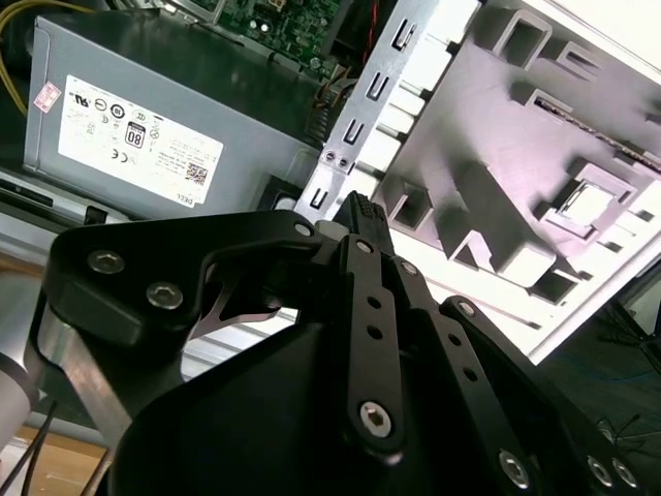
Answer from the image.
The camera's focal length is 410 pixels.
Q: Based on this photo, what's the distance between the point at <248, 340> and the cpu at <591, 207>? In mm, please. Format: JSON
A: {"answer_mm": 373}
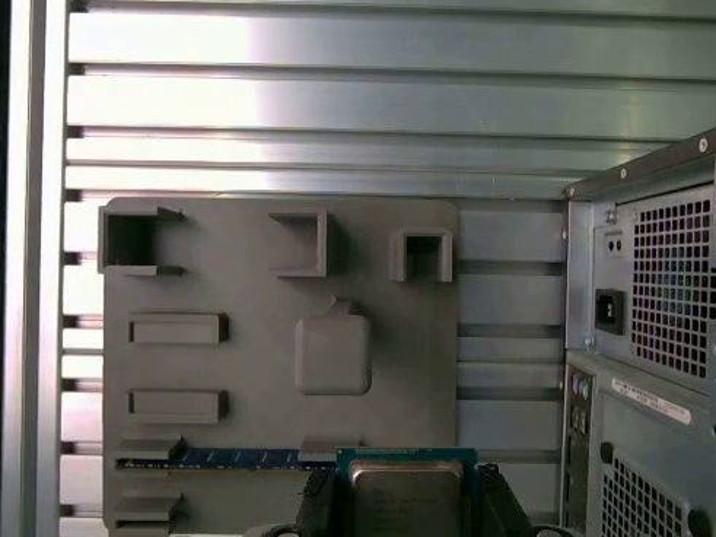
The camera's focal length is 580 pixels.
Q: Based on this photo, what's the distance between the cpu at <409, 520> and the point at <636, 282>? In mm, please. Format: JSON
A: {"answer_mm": 202}
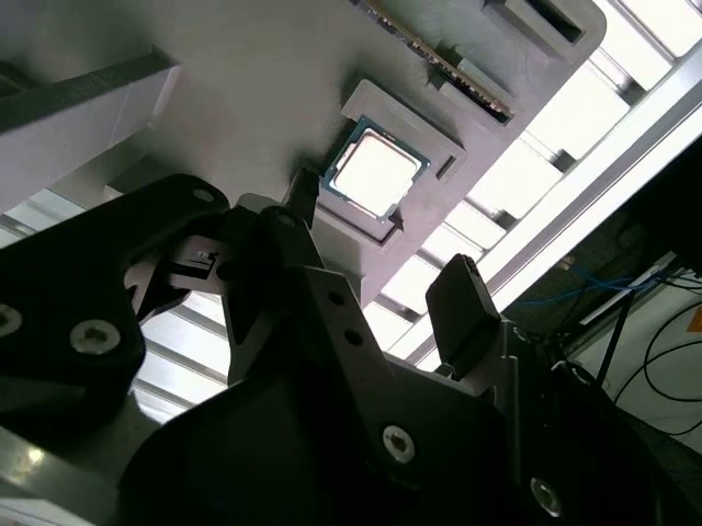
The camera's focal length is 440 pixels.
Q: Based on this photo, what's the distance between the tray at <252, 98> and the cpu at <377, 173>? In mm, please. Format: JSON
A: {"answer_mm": 65}
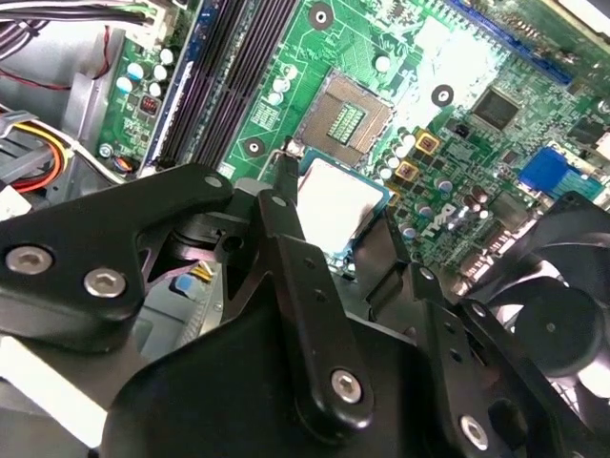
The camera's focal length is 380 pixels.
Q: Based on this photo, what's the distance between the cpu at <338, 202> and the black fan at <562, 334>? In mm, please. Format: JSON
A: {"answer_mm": 101}
